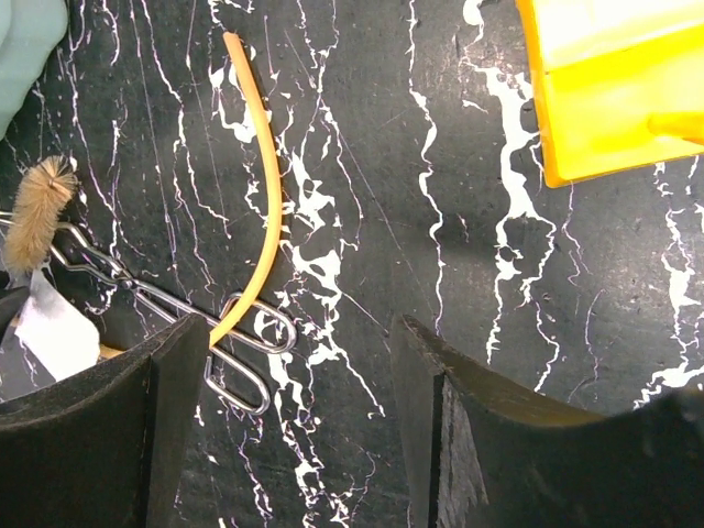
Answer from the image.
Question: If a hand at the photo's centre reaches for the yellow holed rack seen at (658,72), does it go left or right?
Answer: right

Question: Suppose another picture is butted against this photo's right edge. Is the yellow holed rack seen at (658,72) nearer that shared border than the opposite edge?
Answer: yes

